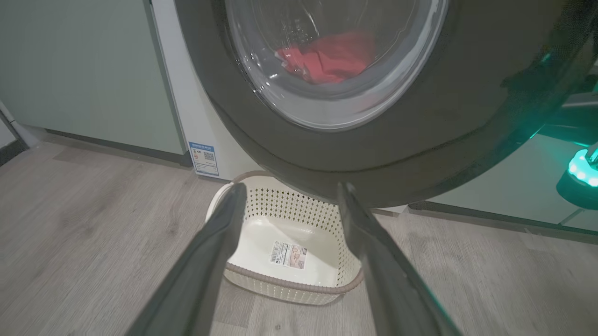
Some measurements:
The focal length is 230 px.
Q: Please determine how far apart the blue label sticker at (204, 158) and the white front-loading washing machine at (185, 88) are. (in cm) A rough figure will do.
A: 20 cm
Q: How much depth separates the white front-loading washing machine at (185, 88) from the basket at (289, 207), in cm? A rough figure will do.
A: 11 cm
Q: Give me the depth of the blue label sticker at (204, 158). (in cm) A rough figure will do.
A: 64 cm
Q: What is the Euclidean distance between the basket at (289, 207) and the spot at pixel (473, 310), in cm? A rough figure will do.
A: 51 cm
